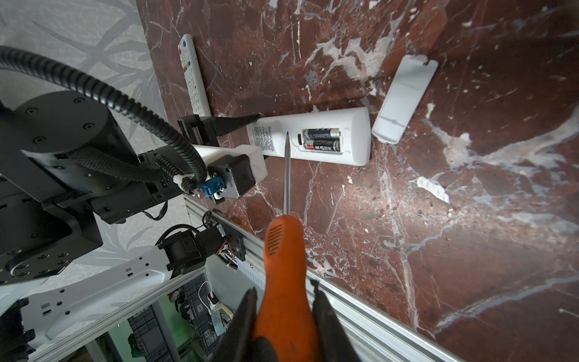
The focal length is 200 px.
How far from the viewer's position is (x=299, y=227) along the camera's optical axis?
0.313 feet

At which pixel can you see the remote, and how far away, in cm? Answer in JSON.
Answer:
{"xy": [353, 141], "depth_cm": 18.0}

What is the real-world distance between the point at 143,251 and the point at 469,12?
0.904 m

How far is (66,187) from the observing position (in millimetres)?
169

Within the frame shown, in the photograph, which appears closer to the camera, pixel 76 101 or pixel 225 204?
pixel 76 101

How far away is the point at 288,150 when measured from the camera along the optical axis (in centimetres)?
21.8

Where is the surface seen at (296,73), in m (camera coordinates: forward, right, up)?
(0.232, 0.016, 0.117)

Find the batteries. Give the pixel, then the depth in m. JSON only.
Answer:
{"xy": [321, 143], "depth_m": 0.204}

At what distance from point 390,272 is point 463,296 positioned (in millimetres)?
59

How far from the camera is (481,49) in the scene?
0.126m

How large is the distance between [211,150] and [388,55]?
0.171 metres

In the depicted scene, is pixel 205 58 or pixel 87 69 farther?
pixel 87 69

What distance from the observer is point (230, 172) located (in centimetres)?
16.8

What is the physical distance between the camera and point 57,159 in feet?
0.467

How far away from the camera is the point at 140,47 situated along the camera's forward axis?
630mm

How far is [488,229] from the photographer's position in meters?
0.147

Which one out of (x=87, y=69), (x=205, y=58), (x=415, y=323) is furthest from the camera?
(x=87, y=69)

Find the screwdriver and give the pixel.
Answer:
(282, 247)

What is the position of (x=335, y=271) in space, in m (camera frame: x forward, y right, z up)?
(0.279, 0.072, -0.113)

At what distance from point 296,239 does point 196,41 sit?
0.430 metres
